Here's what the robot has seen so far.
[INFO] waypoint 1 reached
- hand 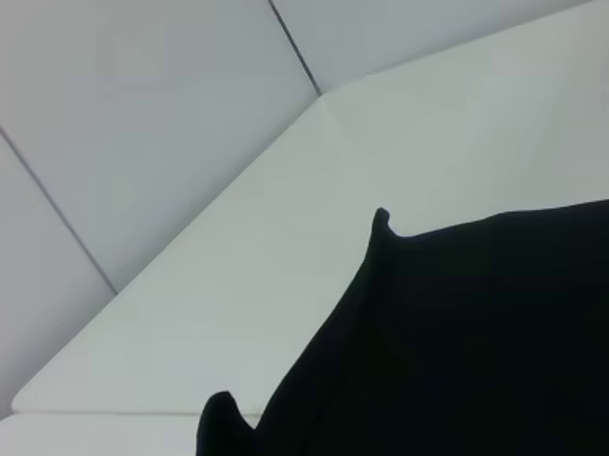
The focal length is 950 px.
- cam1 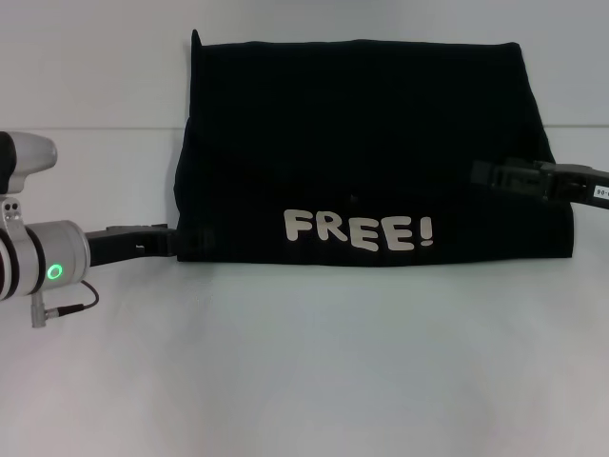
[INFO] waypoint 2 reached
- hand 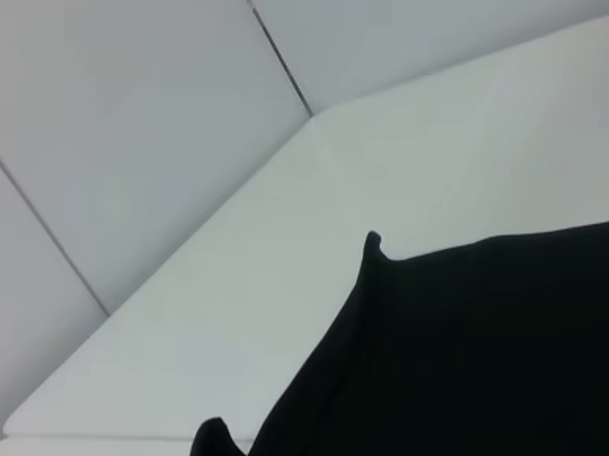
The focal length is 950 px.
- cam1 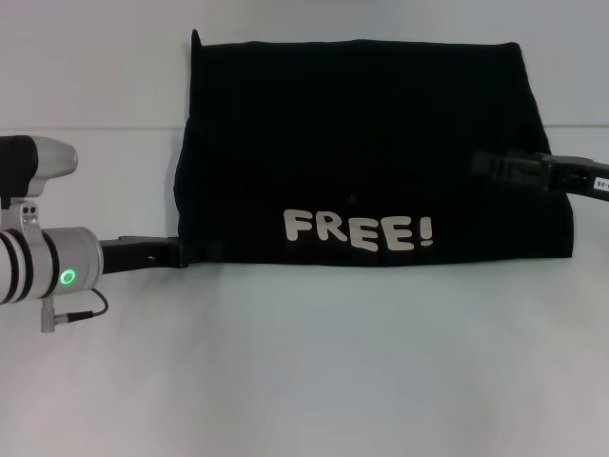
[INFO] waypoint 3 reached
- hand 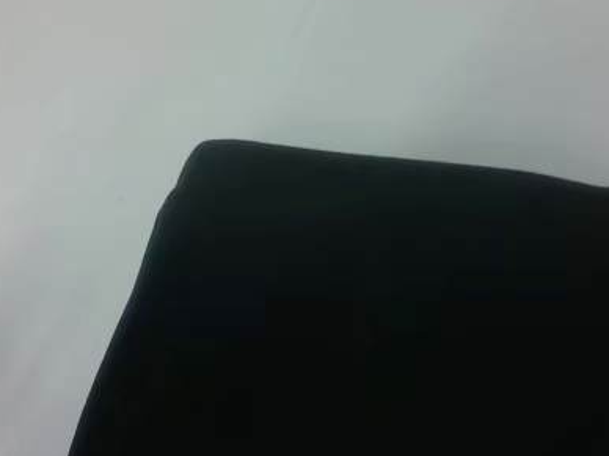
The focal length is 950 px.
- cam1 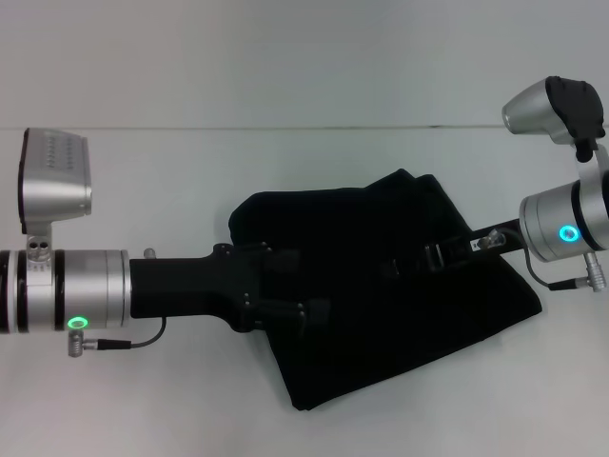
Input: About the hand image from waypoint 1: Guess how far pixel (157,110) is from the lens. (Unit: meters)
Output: 1.044 metres
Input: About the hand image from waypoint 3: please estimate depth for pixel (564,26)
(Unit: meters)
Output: 0.335 metres
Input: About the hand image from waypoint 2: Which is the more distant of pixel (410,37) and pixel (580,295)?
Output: pixel (410,37)
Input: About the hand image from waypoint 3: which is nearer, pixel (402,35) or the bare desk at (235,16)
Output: pixel (402,35)
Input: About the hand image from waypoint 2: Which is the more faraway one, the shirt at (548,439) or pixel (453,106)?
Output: pixel (453,106)
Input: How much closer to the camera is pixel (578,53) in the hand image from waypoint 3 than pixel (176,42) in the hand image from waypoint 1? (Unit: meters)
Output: 0.742 metres
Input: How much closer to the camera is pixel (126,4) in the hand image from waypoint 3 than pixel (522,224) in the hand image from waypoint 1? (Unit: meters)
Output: 0.165 metres
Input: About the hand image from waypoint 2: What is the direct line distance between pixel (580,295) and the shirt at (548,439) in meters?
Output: 0.121 metres
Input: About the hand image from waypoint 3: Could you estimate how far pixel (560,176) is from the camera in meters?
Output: 0.300 metres
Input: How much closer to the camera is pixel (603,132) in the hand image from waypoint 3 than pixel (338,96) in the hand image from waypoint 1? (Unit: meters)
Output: 0.873 metres
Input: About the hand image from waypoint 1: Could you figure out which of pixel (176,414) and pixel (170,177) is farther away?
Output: pixel (170,177)
